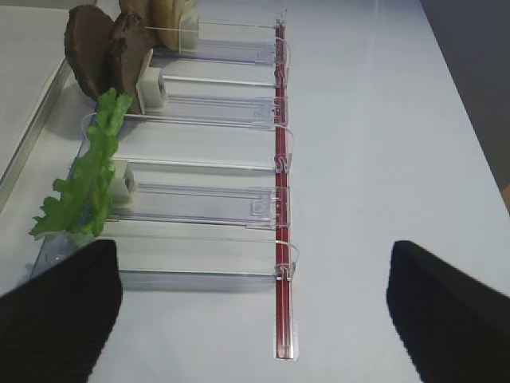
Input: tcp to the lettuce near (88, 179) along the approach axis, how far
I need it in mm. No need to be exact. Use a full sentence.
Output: The gripper's remaining advance to be level with the lettuce near (88, 179) is 116mm.
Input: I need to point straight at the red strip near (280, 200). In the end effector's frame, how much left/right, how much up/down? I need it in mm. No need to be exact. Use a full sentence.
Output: Aligning the claw with the red strip near (280, 200) in the gripper's frame takes 22mm right and 73mm down.
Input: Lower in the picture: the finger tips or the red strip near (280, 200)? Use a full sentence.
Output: The finger tips are lower in the picture.
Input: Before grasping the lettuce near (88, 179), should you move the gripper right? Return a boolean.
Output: False
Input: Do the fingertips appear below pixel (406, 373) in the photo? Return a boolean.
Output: False.
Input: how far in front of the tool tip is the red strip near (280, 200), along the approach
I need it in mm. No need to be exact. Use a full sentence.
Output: Along where the gripper points, the separation between its tips and the red strip near (280, 200) is 203mm.
